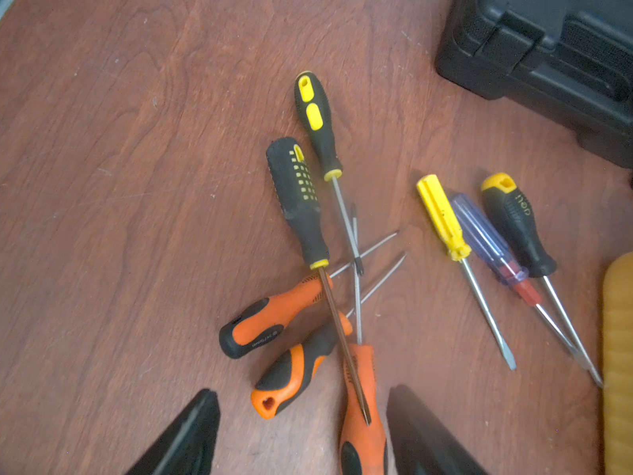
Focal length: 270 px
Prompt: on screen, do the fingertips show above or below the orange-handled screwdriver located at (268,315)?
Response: below

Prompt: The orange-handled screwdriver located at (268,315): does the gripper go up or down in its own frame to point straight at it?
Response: down

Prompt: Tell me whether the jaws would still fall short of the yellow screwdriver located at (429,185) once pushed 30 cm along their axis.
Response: no

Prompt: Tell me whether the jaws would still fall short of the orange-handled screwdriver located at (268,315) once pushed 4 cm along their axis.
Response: yes

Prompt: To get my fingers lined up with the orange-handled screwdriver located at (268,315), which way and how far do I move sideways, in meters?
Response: left by 0.024 m

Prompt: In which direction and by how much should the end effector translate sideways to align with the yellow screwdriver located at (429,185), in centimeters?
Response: right by 9.9 cm

